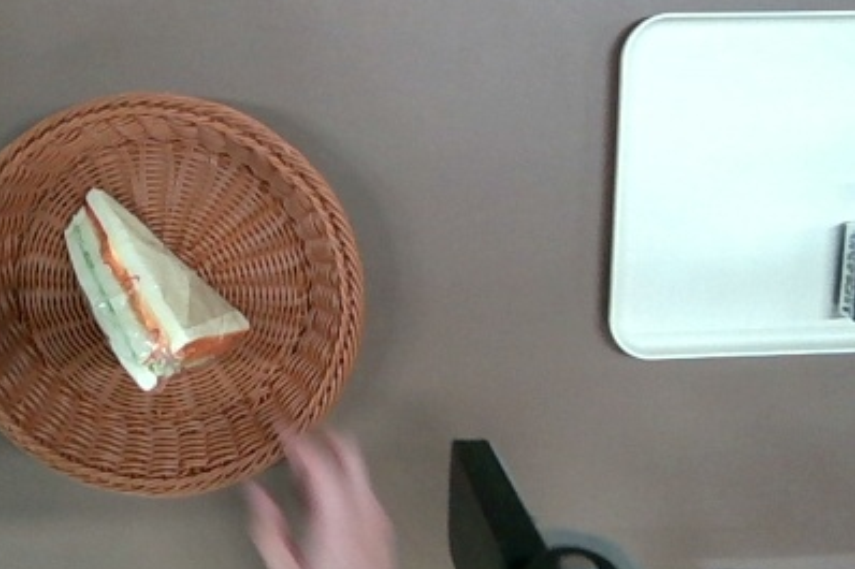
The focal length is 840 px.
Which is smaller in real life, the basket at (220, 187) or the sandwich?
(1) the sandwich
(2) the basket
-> 1
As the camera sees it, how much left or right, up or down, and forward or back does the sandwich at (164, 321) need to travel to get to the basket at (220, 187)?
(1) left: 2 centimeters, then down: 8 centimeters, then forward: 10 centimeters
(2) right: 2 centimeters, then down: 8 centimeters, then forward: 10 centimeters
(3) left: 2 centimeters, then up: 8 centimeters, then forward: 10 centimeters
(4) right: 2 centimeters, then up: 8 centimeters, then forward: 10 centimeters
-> 4
